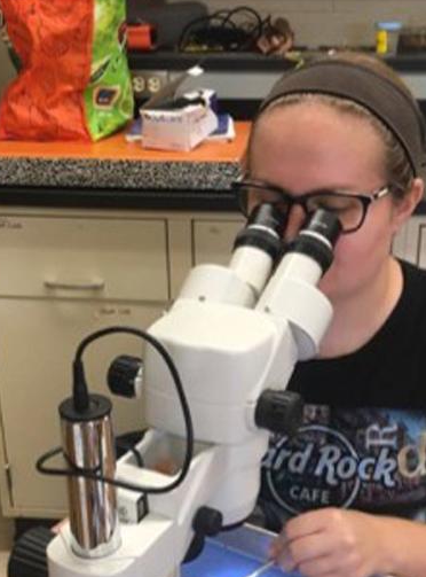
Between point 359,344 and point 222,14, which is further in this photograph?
point 222,14

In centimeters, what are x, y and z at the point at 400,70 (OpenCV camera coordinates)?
(51, -60, 245)

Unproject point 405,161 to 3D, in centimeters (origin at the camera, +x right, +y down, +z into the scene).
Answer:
(21, -14, 98)

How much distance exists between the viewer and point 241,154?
2013 millimetres

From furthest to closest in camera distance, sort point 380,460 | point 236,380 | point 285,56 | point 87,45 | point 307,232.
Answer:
point 285,56 → point 87,45 → point 380,460 → point 307,232 → point 236,380

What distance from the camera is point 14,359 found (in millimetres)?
2169

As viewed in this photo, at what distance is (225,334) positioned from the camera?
2.05ft

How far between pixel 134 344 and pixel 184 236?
0.27m

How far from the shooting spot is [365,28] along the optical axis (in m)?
2.64

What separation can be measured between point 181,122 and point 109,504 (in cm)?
157

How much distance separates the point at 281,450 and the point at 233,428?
1.59 feet

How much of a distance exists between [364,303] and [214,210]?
0.96 m

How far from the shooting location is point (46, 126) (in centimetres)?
214

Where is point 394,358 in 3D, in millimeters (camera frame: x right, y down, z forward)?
(219, 84, 1059)

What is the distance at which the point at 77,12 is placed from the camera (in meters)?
2.03

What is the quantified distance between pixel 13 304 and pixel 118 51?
0.66 metres

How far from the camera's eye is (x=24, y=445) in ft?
7.34

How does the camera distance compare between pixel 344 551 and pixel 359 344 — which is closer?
pixel 344 551

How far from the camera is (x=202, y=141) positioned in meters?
2.13

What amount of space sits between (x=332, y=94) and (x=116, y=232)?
45.0 inches

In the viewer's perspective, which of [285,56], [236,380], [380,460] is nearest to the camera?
[236,380]

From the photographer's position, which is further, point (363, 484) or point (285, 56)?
point (285, 56)

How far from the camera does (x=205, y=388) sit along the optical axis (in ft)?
2.01
